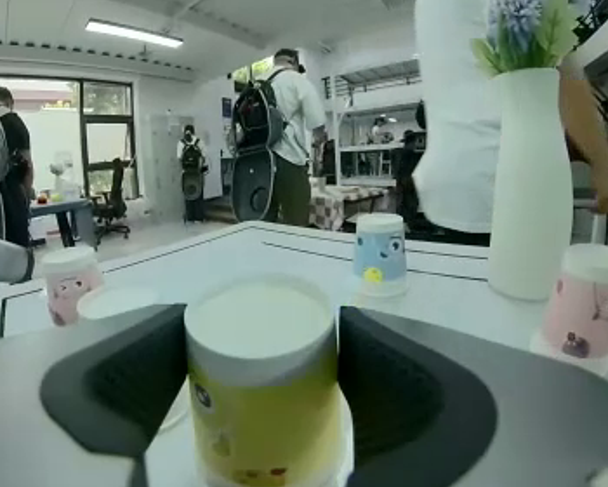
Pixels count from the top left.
How far do you reckon point (257, 341) is from point (134, 197)?
a: 5.13 m
b: 23.61 m
c: 50.66 m
d: 11.01 m
a

Where along the depth axis is point (82, 14), counting from the camera?
a: 3.67 m
b: 2.42 m
c: 1.60 m
c

What's farther from the viewpoint: point (205, 47) or point (134, 197)?
a: point (205, 47)
b: point (134, 197)
b

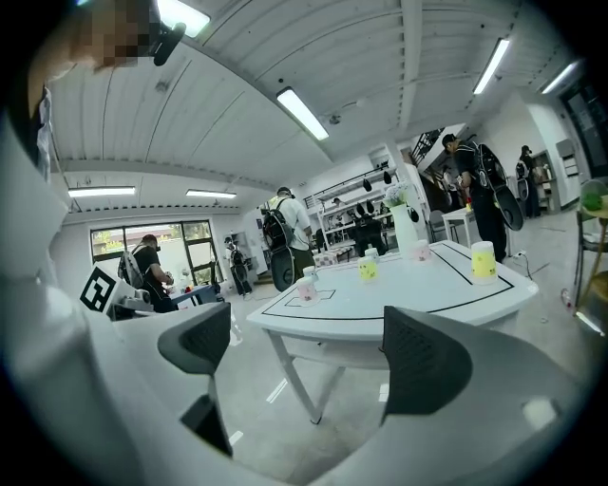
How far do you reckon point (362, 139) is from point (284, 151)?
a: 6.76 m
b: 1.91 m
c: 3.59 m
b

Where along the depth axis is point (362, 139), counting from the camera?
a: 2.94 m
b: 0.61 m
c: 0.28 m
d: 1.34 m
a

What's farther from the viewpoint: point (346, 252) or point (284, 151)?
a: point (284, 151)
b: point (346, 252)
a

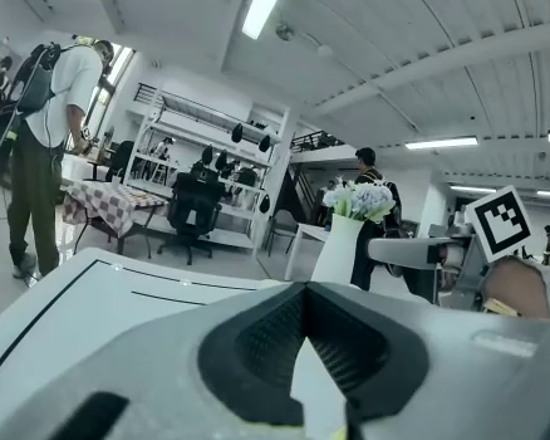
How far do you reckon point (386, 84) is from point (404, 156)?
a: 2.67 m
b: 4.23 m
a

Where along the depth axis is point (399, 137), counting from the camera?
a: 4.94 m
b: 3.17 m
c: 2.03 m
d: 7.70 m
b

What's farther from the viewpoint: point (456, 79) or point (455, 126)?
a: point (455, 126)
b: point (456, 79)
a

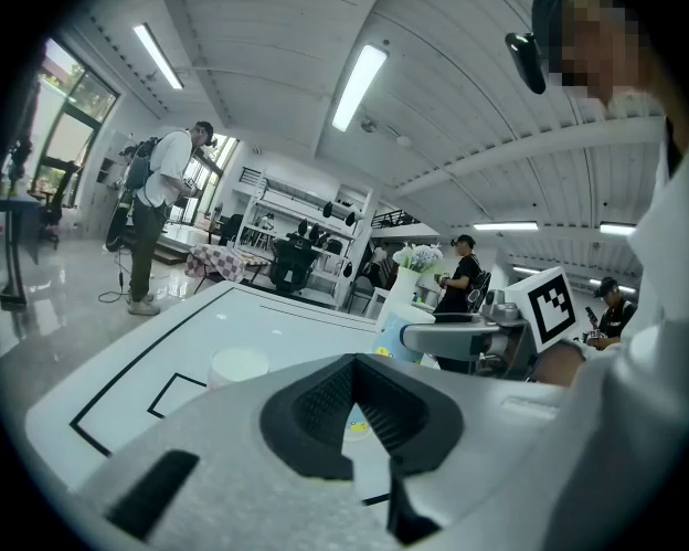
How far do you reckon point (454, 147) is from point (201, 272)?
a: 2.19 m
b: 3.45 m
b

Where along the depth axis is point (415, 163), counting from the camera?
a: 2.33 m
b: 0.65 m
c: 4.40 m
d: 1.23 m
a

What's farther from the viewpoint: point (301, 122) or point (507, 276)?
a: point (507, 276)
b: point (301, 122)
a

